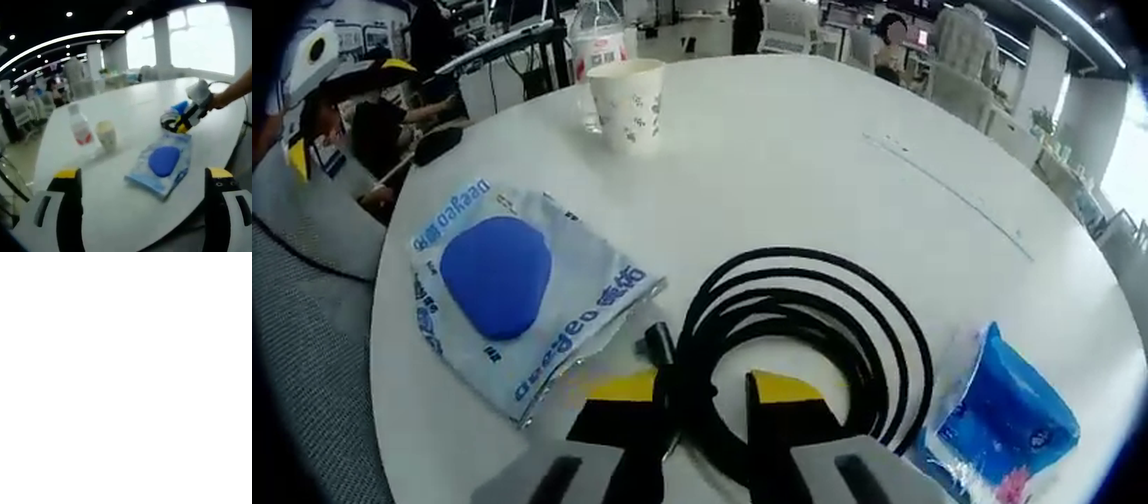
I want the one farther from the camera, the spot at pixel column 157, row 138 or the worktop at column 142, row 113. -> As for the spot at pixel column 157, row 138 and the worktop at column 142, row 113, the farther away is the worktop at column 142, row 113.
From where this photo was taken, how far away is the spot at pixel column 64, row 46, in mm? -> In camera coordinates, the spot at pixel column 64, row 46 has a depth of 3490 mm.
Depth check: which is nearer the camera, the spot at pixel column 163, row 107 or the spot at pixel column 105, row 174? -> Of the spot at pixel column 163, row 107 and the spot at pixel column 105, row 174, the lower depth value goes to the spot at pixel column 105, row 174.
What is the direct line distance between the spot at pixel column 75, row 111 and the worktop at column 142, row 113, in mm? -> From the spot at pixel column 75, row 111 to the worktop at column 142, row 113 it is 375 mm.
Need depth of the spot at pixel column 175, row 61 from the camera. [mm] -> In camera coordinates, the spot at pixel column 175, row 61 has a depth of 2403 mm.
